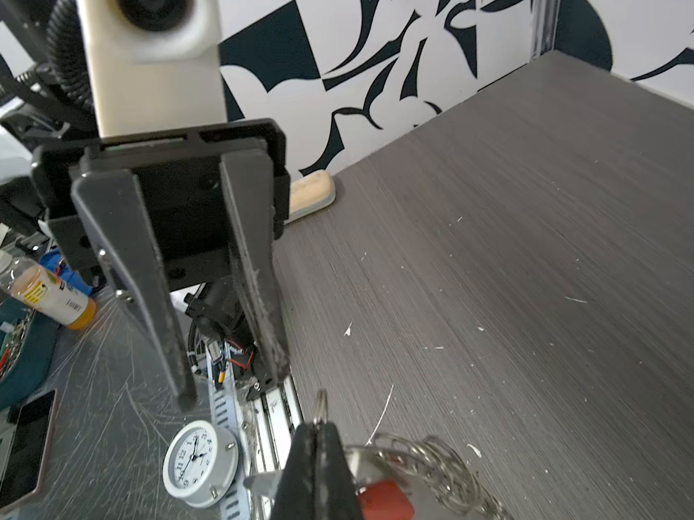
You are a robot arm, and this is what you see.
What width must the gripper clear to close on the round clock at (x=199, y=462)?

About 9.4 centimetres

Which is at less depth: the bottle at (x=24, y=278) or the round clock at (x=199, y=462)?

The round clock

